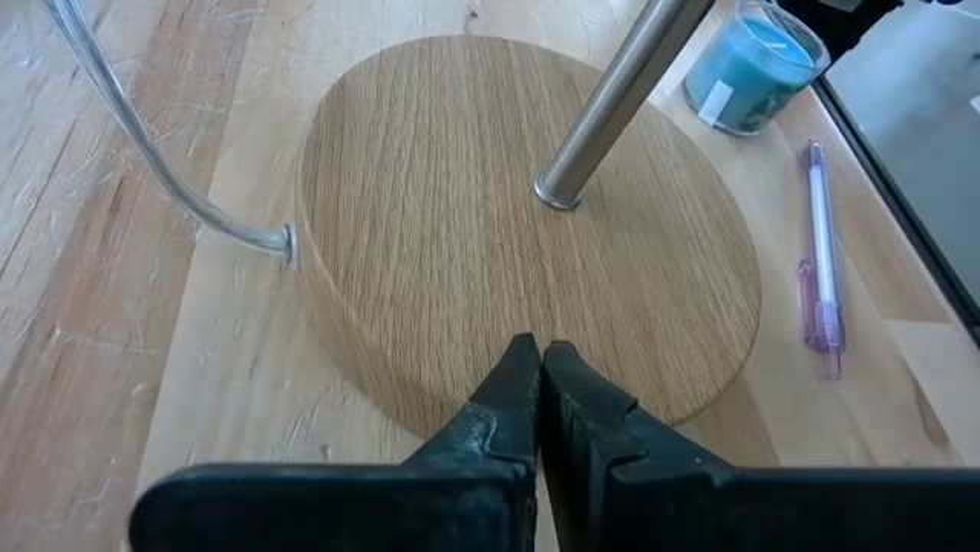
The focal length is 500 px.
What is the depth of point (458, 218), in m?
0.142
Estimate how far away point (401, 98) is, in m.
0.156
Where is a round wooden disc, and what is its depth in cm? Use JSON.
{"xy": [447, 267], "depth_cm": 13.4}
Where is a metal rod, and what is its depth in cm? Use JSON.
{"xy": [645, 66], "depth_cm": 11.9}
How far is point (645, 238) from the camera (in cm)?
16.0
